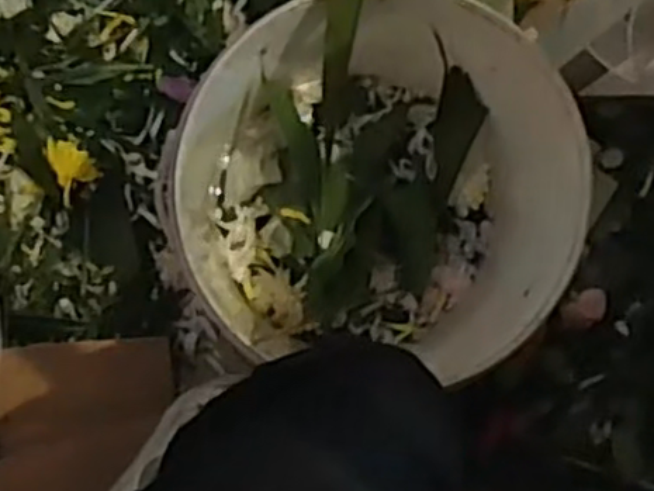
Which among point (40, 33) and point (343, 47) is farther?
point (40, 33)

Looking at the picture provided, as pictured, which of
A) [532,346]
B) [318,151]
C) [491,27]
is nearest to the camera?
[491,27]

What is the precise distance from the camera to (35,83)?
949 mm

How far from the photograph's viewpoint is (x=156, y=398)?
3.228ft

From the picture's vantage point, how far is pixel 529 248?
2.573ft

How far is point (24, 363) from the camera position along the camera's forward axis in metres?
0.961

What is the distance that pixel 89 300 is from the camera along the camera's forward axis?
0.970 m

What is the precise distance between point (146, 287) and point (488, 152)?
1.208ft

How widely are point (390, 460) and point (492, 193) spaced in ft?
1.468

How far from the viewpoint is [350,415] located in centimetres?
52.2

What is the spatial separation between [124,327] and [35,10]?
33.9 centimetres

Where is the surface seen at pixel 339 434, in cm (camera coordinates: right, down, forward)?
(0.7, 10.3, 51.8)

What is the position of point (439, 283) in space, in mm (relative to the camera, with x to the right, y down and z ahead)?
(107, 36, 916)

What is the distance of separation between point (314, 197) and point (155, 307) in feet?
0.744

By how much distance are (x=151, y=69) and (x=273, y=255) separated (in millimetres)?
235

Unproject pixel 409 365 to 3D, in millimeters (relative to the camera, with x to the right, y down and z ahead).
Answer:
(47, 68, 547)

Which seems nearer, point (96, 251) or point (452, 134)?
point (452, 134)

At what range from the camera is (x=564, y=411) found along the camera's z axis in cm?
92.4

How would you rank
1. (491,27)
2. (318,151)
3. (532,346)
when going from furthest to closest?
(532,346) > (318,151) > (491,27)

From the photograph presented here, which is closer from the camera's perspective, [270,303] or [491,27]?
[491,27]

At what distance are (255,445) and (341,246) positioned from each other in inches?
15.12

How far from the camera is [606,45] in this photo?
2.408 ft

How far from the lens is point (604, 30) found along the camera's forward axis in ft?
2.372
